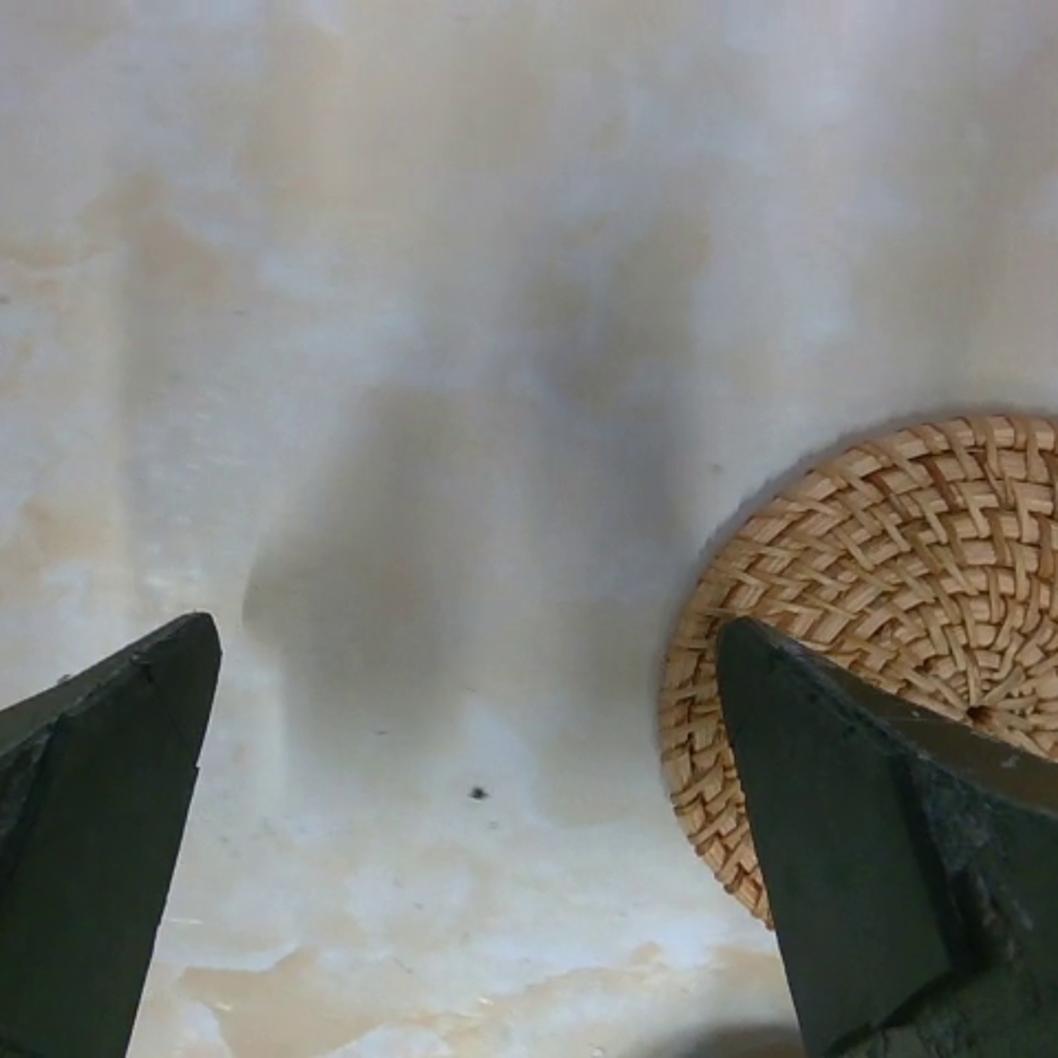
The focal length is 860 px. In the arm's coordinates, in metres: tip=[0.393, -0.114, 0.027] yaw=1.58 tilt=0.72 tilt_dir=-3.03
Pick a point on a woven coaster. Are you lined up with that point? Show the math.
Woven coaster: at (966, 560)
Where the gripper would land if lowered vertically: (471, 627)
Offset right in the image ≈ 0.084 m
Offset up in the image ≈ 0.014 m
Image right, in the arm's axes = (cos(yaw), sin(yaw)) = (cos(1.58), sin(1.58)) = (-0.009, 1.000)
Image up, in the arm's axes = (-sin(yaw), cos(yaw)) = (-1.000, -0.009)
Move = offset right × image right + offset up × image up = 0.084 × (-0.009, 1.000) + 0.014 × (-1.000, -0.009) = (-0.015, 0.084) m
Target = tip + move = (0.393, -0.114) + (-0.015, 0.084) = (0.378, -0.030) m
Length of the move = √((-0.015)² + 0.084²) = 0.085 m
Lined up (within 0.02 m)? 0.085 ≥ 0.02, so no
